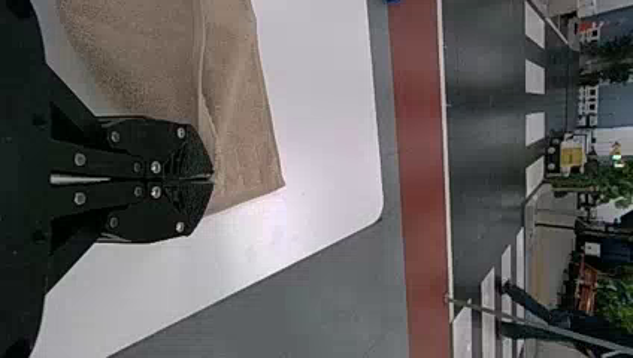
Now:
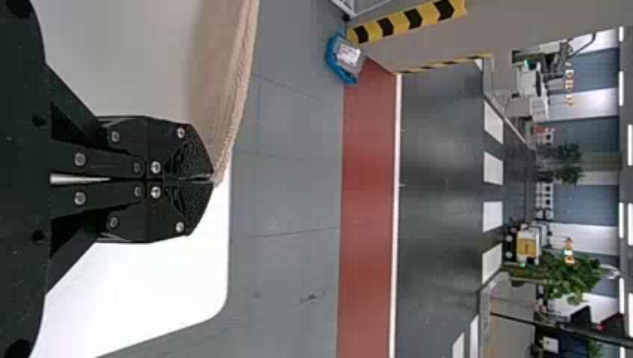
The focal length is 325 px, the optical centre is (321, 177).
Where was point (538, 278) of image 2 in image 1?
[583, 186]
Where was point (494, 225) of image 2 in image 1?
[537, 138]
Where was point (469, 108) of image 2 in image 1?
[510, 11]
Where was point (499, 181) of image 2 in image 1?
[541, 90]
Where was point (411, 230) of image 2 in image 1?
[459, 150]
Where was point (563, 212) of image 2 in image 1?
[610, 115]
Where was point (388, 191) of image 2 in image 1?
[437, 116]
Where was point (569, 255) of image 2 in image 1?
[618, 159]
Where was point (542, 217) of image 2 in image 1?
[585, 123]
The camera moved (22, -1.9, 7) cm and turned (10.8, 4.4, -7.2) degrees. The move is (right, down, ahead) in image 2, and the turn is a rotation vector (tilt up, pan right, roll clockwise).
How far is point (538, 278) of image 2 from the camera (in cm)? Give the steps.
In image 1: (583, 186)
Lens distortion: small
Corrected for the turn = (583, 186) rotated by (-10.8, -4.4, 7.2) degrees = (545, 277)
Shift in x = 545 - 538 = 7 px, too small to triangulate
Estimated depth ≈ 711.7 cm
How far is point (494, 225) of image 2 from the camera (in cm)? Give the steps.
In image 1: (537, 138)
Lens distortion: small
Corrected for the turn = (537, 138) rotated by (-10.8, -4.4, 7.2) degrees = (503, 224)
Shift in x = 503 - 494 = 9 px, too small to triangulate
Estimated depth ≈ 671.3 cm
